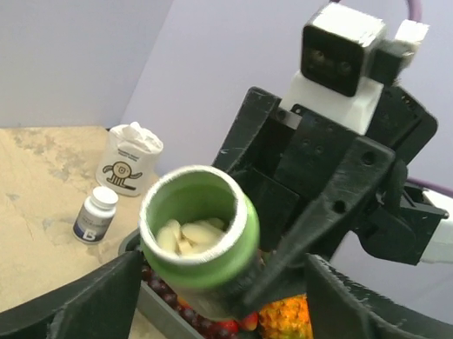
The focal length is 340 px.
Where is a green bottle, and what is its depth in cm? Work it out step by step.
Pixel: (212, 278)
Edge pixels: (164, 280), (247, 197)
Size in pixels = √((247 − 164)² + (280 − 197)²) = 117 px
Actual size ≈ 4.7 cm
Distance from the camera = focal length × actual size ÷ size in pixels = 340 × 4.7 ÷ 117 = 13.7 cm
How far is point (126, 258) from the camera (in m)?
0.137
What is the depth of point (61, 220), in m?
0.554
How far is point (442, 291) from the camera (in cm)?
67.6
